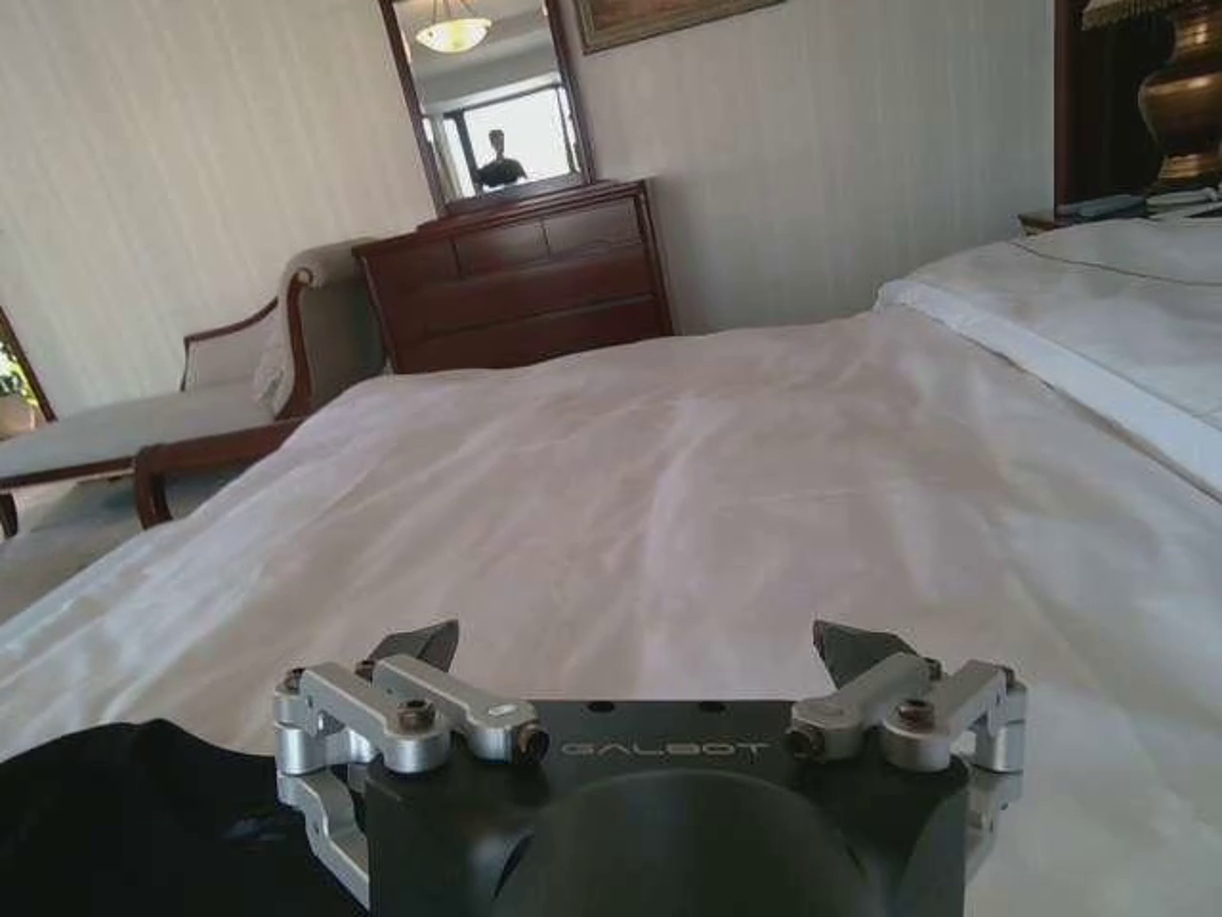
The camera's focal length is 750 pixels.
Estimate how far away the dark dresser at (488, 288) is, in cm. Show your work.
Physical size: about 110.9 cm
Opposite edges: (379, 311), (658, 253)
Size in the image = sqrt((658 - 379)^2 + (311 - 253)^2) = 285 px
Depth = focal length * physical size / size in the image = 750 * 110.9 / 285 = 291.8 cm
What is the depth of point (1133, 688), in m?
0.380
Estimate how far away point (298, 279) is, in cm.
267.1
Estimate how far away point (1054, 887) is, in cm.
29.9
